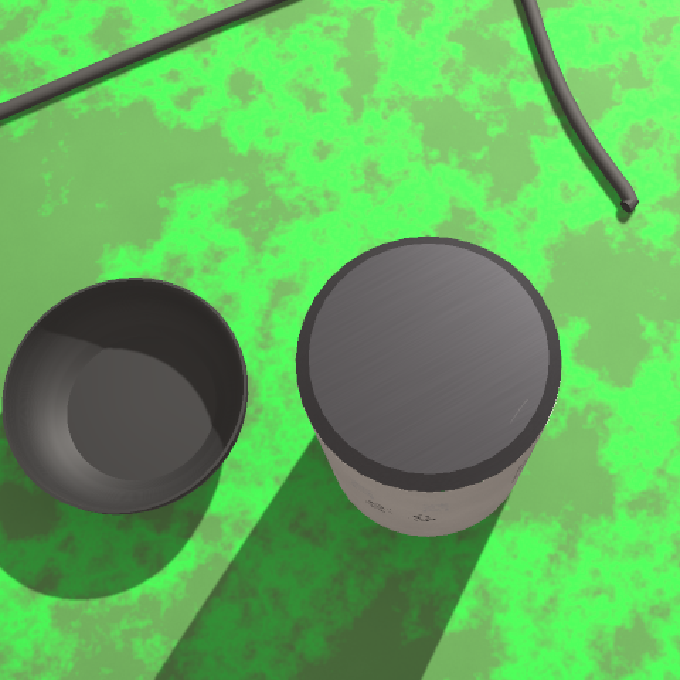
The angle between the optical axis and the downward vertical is 18 deg.
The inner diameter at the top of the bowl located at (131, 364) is 3.3 inches.
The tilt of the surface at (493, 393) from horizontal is 0 deg.
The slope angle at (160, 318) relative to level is 41 deg.
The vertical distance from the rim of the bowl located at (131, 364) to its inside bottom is 0.9 inches.
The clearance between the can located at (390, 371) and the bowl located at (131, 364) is 1.1 inches.
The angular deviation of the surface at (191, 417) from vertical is 90 deg.
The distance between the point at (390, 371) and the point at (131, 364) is 5.9 inches.
